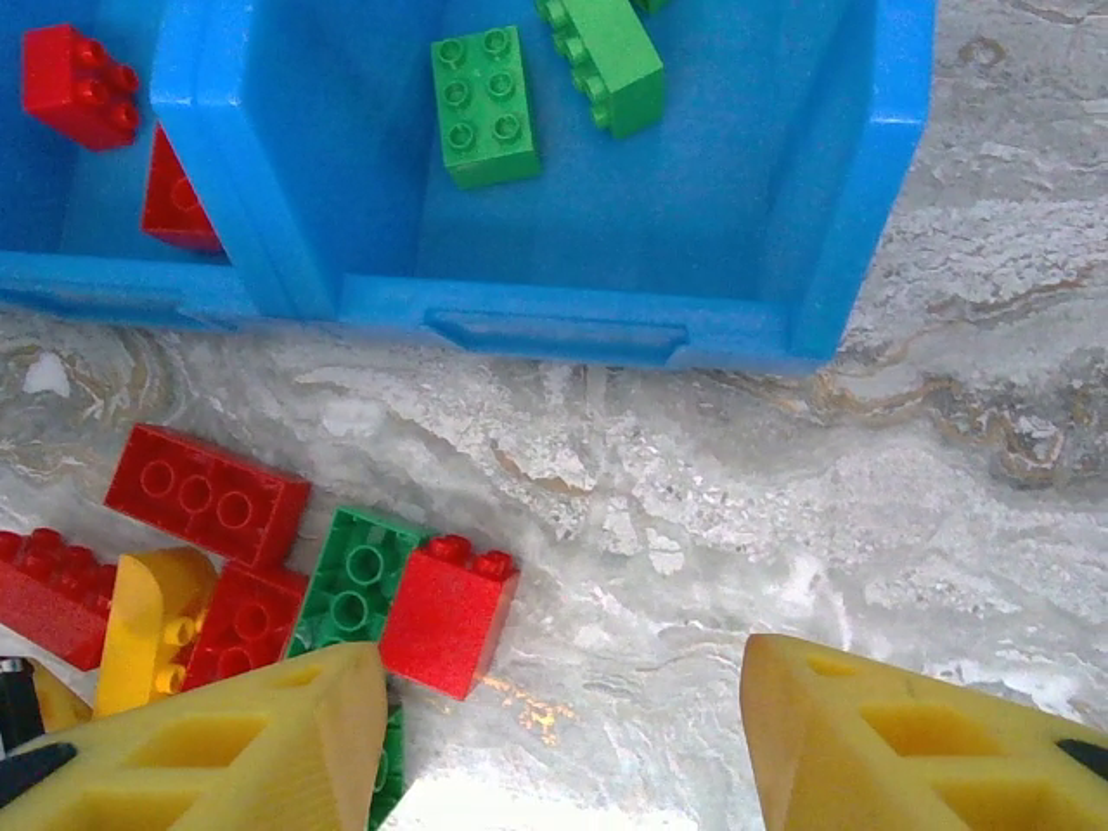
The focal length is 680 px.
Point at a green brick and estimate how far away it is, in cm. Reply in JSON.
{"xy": [487, 128], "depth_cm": 23.3}
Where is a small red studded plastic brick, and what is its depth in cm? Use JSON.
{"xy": [78, 90], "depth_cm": 24.7}
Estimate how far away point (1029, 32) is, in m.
0.233
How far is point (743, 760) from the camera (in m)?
0.222
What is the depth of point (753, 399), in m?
0.234
